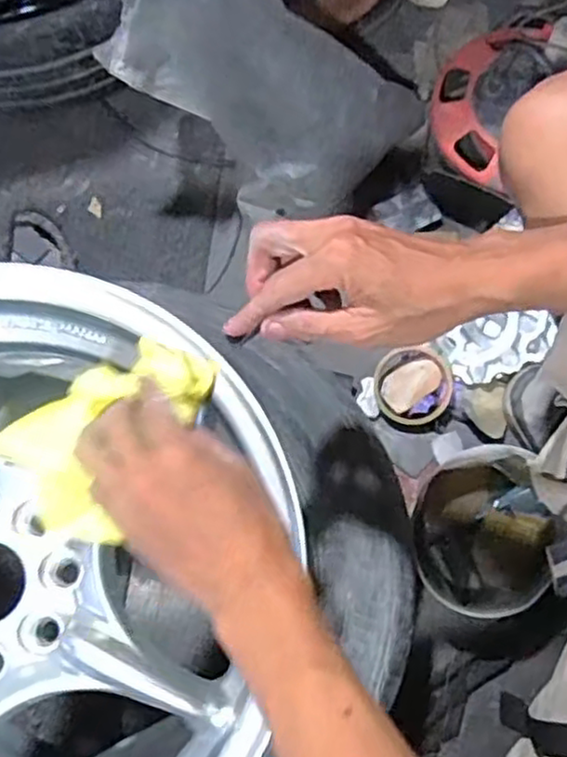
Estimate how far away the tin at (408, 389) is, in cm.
77.2
